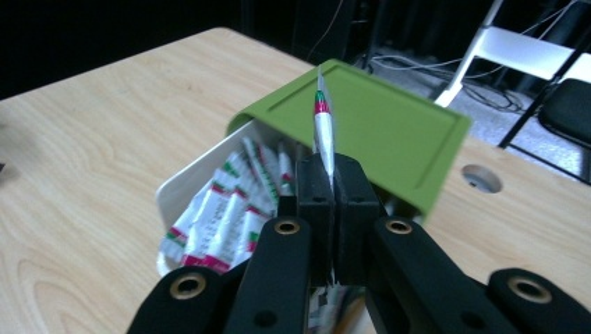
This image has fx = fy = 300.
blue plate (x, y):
Not visible.
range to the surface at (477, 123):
1.581 m.
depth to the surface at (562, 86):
1.015 m.
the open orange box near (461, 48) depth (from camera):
No open orange box visible.
